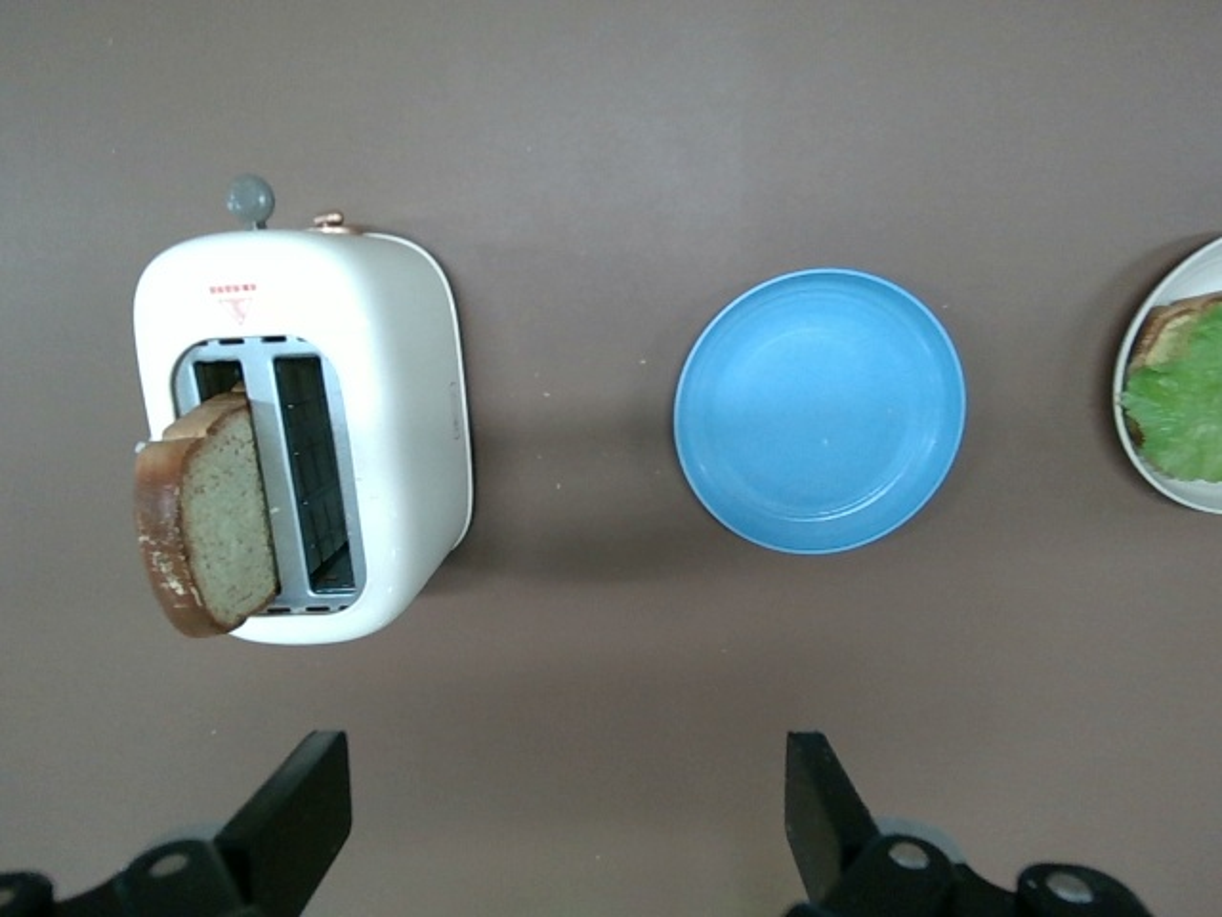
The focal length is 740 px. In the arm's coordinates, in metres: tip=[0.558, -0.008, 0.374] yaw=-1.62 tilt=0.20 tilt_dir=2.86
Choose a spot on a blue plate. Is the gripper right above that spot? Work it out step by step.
Blue plate: at (821, 402)
Where the gripper would land: (626, 405)
Error right in the image ≈ 0.138 m
Error up in the image ≈ 0.002 m
Image right, in the arm's axes = (cos(yaw), sin(yaw)) = (cos(-1.62), sin(-1.62)) = (-0.049, -0.999)
Image up, in the arm's axes = (-sin(yaw), cos(yaw)) = (0.999, -0.049)
Move = error right · image right + error up · image up = 0.138 · (-0.049, -0.999) + 0.002 · (0.999, -0.049) = (-0.005, -0.138) m
Goal = tip + move = (0.558, -0.008) + (-0.005, -0.138) = (0.553, -0.146) m
Length of the move = √((-0.005)² + (-0.138)²) = 0.138 m
Lined up (within 0.02 m)? 0.138 ≥ 0.02, so no
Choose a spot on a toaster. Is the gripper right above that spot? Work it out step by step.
Toaster: at (333, 319)
Where the gripper would land: (626, 405)
Error right in the image ≈ -0.138 m
Error up in the image ≈ 0.077 m
Image right, in the arm's axes = (cos(yaw), sin(yaw)) = (cos(-1.62), sin(-1.62)) = (-0.049, -0.999)
Image up, in the arm's axes = (-sin(yaw), cos(yaw)) = (0.999, -0.049)
Move = error right · image right + error up · image up = -0.138 · (-0.049, -0.999) + 0.077 · (0.999, -0.049) = (0.084, 0.134) m
Goal = tip + move = (0.558, -0.008) + (0.084, 0.134) = (0.642, 0.126) m
Length of the move = √(0.084² + 0.134²) = 0.158 m
Lined up (within 0.02 m)? 0.158 ≥ 0.02, so no
